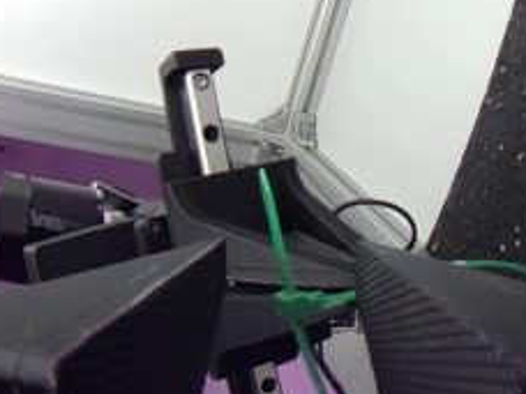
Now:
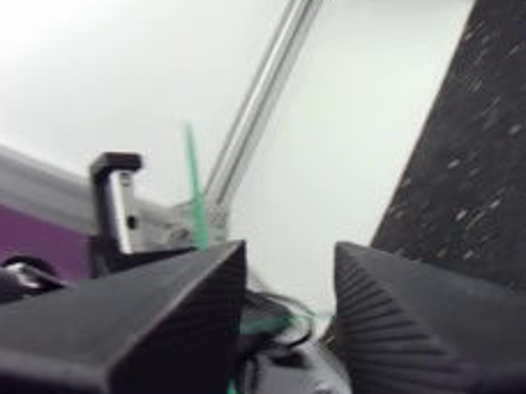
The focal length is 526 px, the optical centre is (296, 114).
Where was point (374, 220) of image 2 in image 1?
[472, 112]
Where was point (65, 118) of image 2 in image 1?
[136, 48]
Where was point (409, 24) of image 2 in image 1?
out of view
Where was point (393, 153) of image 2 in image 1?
[484, 38]
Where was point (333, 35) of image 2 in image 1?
out of view
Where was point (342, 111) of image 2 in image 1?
out of view
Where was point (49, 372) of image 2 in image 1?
on the gripper
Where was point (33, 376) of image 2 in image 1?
on the gripper
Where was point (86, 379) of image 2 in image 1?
on the gripper
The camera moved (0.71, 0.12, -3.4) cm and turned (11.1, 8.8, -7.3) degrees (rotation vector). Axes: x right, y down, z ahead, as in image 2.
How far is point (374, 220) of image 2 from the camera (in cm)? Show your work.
In image 1: (472, 112)
Lens distortion: too large to triangulate
Depth ≈ 55.4 cm
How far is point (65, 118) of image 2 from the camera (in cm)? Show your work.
In image 1: (136, 48)
Lens distortion: too large to triangulate
Depth ≈ 73.3 cm
